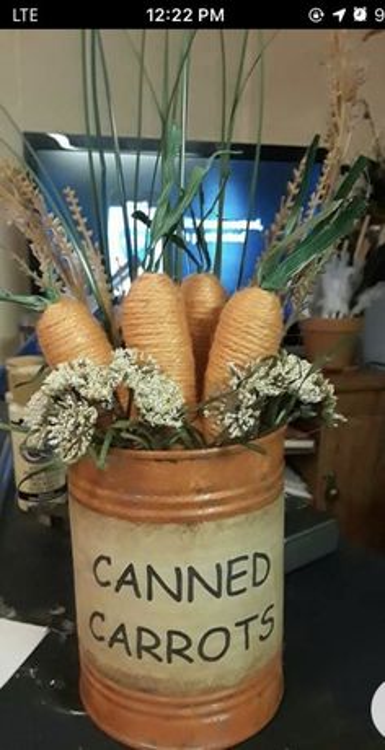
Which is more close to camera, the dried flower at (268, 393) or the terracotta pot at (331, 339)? The dried flower
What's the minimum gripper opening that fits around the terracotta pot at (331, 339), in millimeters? Roughly 82 mm
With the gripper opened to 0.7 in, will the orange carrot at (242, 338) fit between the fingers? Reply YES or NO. NO
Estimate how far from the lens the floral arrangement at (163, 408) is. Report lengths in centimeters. Roughly 53.0 cm
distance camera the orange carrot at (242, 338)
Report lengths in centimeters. Roughly 54.7 cm
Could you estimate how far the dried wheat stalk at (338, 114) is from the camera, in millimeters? Roughly 565 mm
